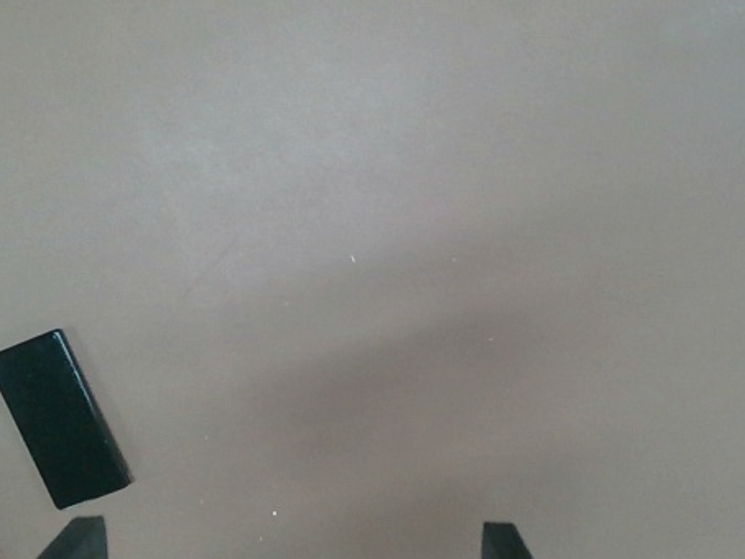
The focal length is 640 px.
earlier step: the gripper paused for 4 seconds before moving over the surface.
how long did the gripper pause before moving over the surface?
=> it paused for 4 seconds.
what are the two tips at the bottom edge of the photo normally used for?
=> they look like gripper fingers, which are normally used for grabbing and holding things.
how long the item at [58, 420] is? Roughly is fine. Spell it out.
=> sixteen centimetres
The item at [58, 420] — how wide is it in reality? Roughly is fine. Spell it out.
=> eight centimetres
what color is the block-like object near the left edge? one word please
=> black
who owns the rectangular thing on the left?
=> i can't tell who owns it from a photo.
